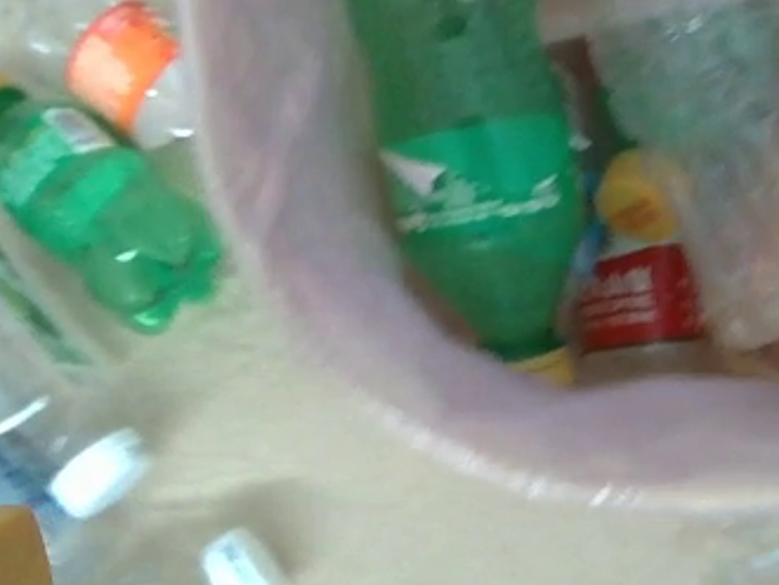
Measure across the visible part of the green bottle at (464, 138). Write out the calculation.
True size: about 6.2 cm
Endpoints: (381, 157), (570, 115)
Size in the image = sqrt((570 - 381)^2 + (157 - 115)^2) = 194 px
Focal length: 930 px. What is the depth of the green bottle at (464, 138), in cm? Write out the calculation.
Depth = focal length * true size / size in the image = 930 * 6.2 / 194 = 29.7 cm
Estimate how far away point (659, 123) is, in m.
0.286
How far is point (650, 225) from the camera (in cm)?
32.6
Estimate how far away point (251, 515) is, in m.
0.423
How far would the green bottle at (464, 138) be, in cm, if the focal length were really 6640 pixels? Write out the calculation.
Depth = focal length * true size / size in the image = 6640 * 6.2 / 194 = 212.2 cm
